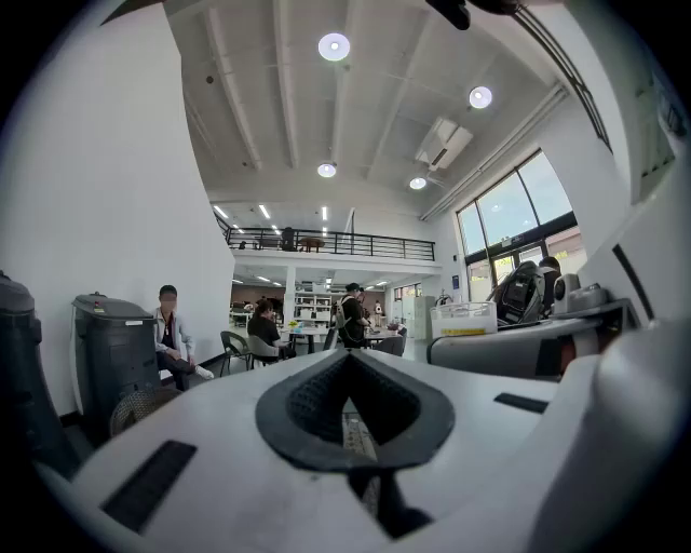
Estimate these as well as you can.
Q: Could you work out the distance between the surface at 385,334 and the surface at 400,218? No need to be exact. Use a full sentence.
A: The vector from the surface at 385,334 to the surface at 400,218 has a length of 470 cm.
Q: What is the distance between the camera and the surface at 428,294? No need to be exact. Use a full sentence.
A: In camera coordinates, the surface at 428,294 has a depth of 574 cm.
Q: How far is the surface at 416,166 from where the picture was taken? No need to be exact. Use a full sentence.
A: The camera sees the surface at 416,166 at a depth of 442 cm.
Q: Depth to the surface at 294,264, please. No need to be exact. Use a full sentence.
A: The estimated depth of the surface at 294,264 from the camera is 453 cm.
